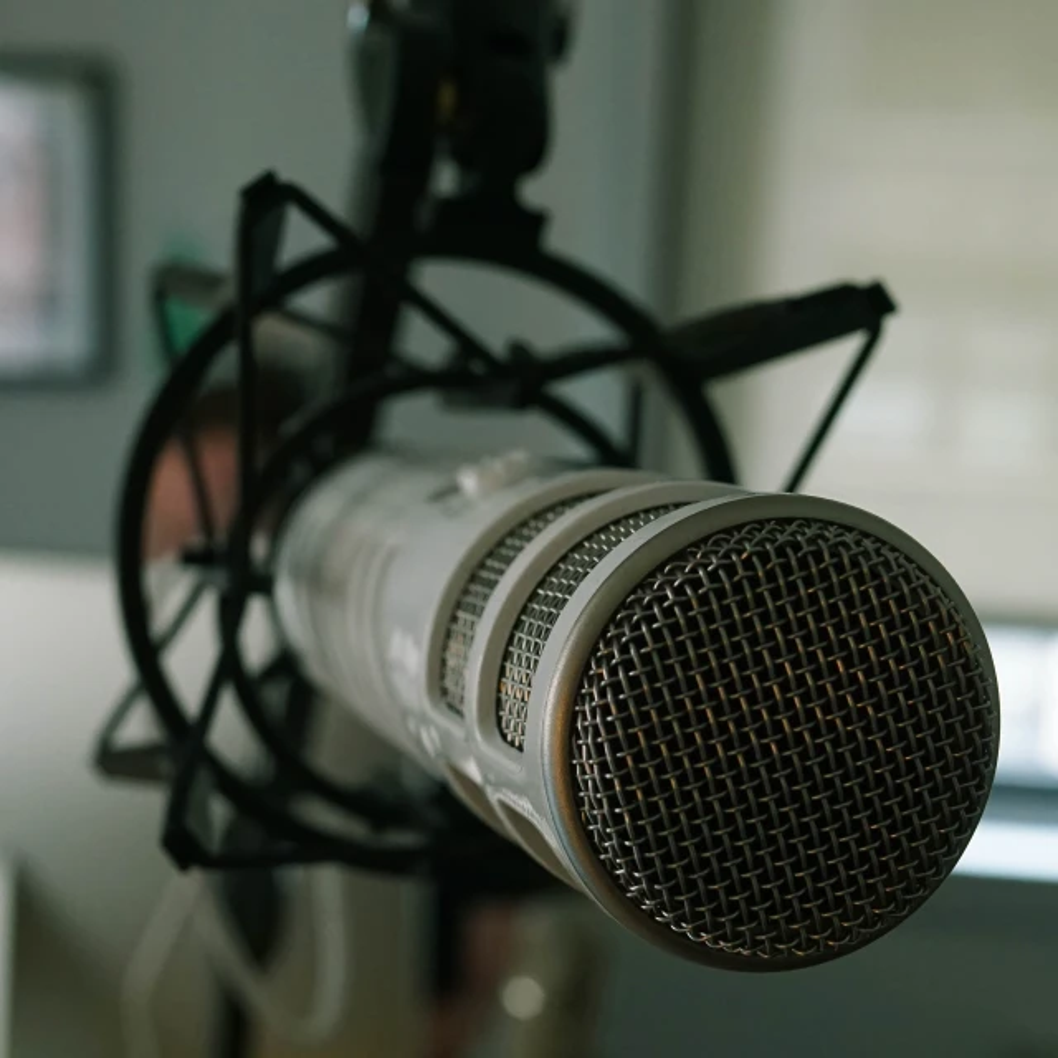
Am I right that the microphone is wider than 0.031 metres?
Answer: Yes.
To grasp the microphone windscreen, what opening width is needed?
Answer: Roughly 0.05 metres.
